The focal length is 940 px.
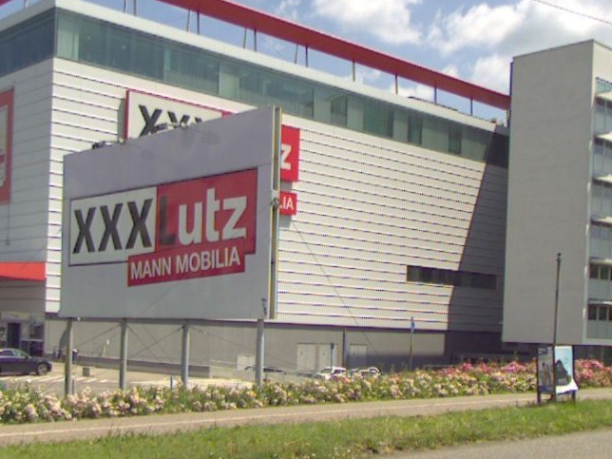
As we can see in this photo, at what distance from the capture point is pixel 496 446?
13473mm

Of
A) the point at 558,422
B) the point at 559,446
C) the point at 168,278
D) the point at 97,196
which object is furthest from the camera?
the point at 97,196

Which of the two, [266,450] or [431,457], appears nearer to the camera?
[266,450]

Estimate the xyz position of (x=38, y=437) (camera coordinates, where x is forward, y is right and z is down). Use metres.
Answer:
(11.41, -3.37, 2.50)

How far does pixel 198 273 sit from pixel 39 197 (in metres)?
46.9

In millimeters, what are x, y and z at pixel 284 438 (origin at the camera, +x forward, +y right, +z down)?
(11982, -287, 2570)

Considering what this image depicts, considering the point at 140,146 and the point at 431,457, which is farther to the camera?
the point at 140,146

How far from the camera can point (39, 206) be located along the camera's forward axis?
64573mm

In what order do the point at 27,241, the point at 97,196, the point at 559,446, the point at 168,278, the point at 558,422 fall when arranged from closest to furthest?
the point at 559,446 < the point at 558,422 < the point at 168,278 < the point at 97,196 < the point at 27,241

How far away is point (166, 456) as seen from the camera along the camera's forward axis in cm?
1023

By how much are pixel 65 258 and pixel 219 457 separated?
1509 cm

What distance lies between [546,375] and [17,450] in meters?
11.8

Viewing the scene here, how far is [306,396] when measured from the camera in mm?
19394

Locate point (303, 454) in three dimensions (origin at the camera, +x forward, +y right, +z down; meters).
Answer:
(11.45, -0.03, 2.65)

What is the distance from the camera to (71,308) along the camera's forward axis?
2415 cm

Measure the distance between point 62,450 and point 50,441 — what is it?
72 cm

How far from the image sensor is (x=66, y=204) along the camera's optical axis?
24664mm

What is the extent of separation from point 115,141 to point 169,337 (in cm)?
4913

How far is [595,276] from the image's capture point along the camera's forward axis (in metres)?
83.3

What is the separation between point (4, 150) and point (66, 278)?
1860 inches

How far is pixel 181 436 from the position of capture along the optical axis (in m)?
11.5

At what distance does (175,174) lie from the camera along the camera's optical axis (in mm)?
21546

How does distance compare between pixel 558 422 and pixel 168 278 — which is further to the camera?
pixel 168 278
